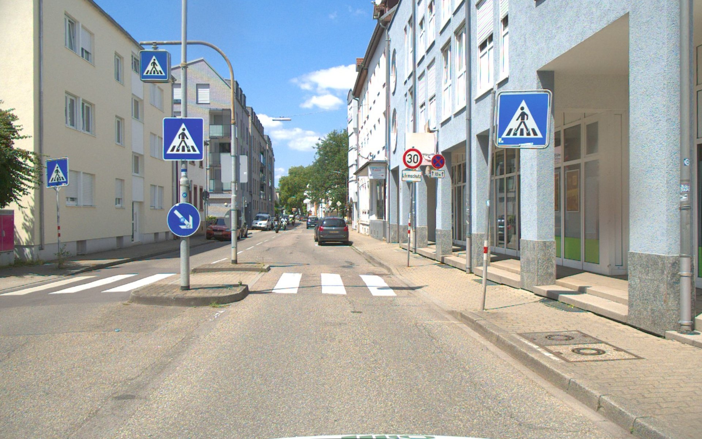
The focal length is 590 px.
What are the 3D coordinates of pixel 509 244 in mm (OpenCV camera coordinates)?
(4500, 809, 17371)

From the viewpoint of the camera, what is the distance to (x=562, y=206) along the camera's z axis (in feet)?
44.4

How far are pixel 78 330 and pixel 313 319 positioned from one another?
3.21m

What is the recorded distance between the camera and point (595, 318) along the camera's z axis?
8.23 m

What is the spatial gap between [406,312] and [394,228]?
21.0 m

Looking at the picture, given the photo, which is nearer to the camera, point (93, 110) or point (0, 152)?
point (0, 152)

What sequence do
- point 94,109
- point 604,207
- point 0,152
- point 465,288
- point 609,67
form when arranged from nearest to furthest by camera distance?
point 609,67 < point 604,207 < point 465,288 < point 0,152 < point 94,109

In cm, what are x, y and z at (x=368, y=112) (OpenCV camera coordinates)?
(83, -717, 4297)

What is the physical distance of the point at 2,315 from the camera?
9.47 m

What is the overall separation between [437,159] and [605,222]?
6.42 m

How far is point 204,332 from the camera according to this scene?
786 cm

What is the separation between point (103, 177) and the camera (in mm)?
25244

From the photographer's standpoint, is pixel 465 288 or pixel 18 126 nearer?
pixel 465 288

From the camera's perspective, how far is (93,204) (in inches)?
959

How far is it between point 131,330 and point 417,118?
16.9m

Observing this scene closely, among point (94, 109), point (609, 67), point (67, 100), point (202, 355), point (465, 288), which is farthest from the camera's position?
point (94, 109)

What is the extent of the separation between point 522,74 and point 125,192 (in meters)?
21.9

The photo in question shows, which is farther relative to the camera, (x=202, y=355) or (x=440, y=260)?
(x=440, y=260)

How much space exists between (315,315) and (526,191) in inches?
194

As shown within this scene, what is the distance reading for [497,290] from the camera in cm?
1179

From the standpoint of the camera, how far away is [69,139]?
21.8 meters

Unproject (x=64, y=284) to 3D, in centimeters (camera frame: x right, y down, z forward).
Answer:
(-696, 154, 1405)

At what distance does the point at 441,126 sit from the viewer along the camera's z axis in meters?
18.9
